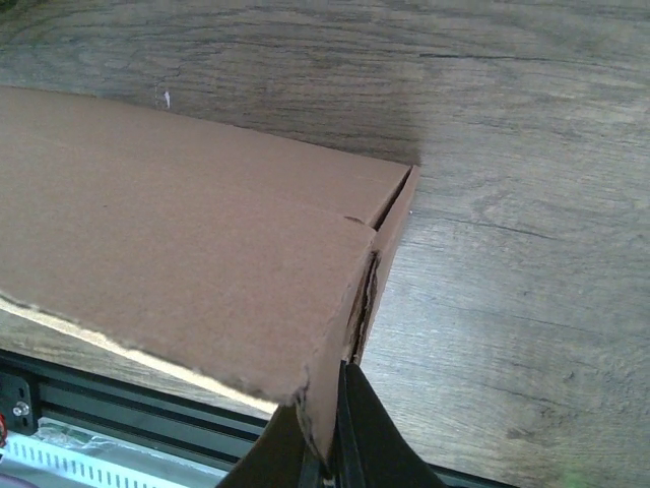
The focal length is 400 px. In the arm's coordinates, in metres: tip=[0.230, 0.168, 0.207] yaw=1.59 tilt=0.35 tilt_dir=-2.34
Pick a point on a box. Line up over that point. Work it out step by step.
Box: pixel (118, 241)
Going straight down, the gripper lands at: (329, 387)
Gap right in the picture ≈ -0.060 m
Gap up in the picture ≈ 0.031 m
Picture right, in the arm's axes = (cos(yaw), sin(yaw)) = (cos(1.59), sin(1.59)) = (-0.019, 1.000)
Picture up, in the arm's axes = (-sin(yaw), cos(yaw)) = (-1.000, -0.019)
Move = gap right × picture right + gap up × picture up = -0.060 × (-0.019, 1.000) + 0.031 × (-1.000, -0.019) = (-0.030, -0.061) m
Goal = tip + move = (0.230, 0.168) + (-0.030, -0.061) = (0.200, 0.107) m
Distance to move = √((-0.030)² + (-0.061)²) = 0.068 m
Lined up already (within 0.02 m)? 0.068 ≥ 0.02, so no
